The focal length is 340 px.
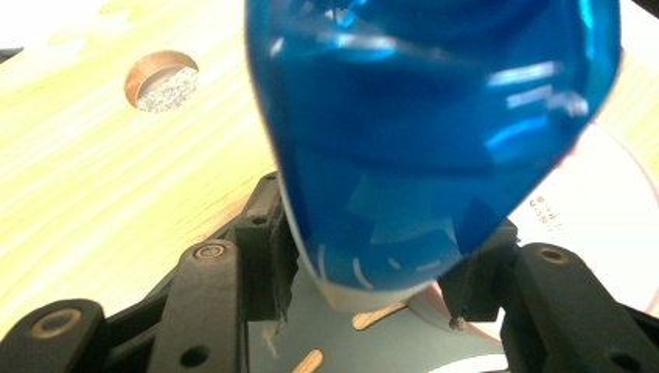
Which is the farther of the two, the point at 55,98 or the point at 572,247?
the point at 55,98

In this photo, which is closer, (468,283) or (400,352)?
(468,283)

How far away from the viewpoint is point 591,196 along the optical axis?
123mm

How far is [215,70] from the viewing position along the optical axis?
0.738 feet

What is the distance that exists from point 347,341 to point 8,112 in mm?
253

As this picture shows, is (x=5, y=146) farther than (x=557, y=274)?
Yes

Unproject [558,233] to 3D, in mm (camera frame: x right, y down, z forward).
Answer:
(81, 17, 118)

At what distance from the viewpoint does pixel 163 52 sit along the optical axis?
0.23 metres

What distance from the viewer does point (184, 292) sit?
0.06 metres

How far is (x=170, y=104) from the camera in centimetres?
21.9

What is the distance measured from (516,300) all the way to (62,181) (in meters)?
0.24

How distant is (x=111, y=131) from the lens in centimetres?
21.0

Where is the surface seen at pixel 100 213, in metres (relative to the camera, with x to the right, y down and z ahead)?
(-0.132, 0.015, 0.193)

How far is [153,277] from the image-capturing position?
0.18 metres

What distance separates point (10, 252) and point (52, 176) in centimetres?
4.6

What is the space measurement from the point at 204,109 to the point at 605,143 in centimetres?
20.8

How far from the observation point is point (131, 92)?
22.3 cm

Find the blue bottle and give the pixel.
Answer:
(434, 140)
